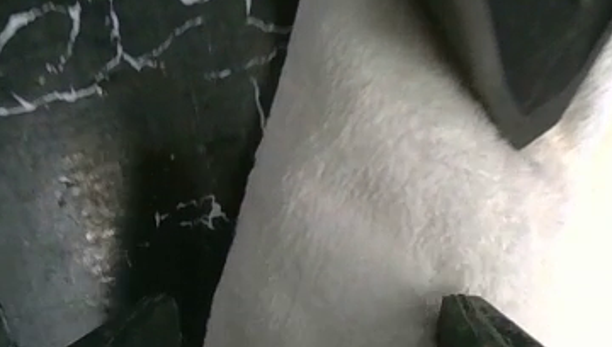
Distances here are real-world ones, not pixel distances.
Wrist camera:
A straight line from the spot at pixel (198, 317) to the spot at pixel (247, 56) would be six centimetres long.
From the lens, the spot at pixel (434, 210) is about sixteen centimetres away.
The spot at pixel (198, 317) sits eighteen centimetres from the camera.
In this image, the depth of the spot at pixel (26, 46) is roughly seventeen centimetres.
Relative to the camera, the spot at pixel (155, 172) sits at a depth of eighteen centimetres.
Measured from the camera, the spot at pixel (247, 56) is eighteen centimetres away.
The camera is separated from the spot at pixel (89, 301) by eighteen centimetres.
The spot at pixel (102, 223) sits eighteen centimetres from the camera.
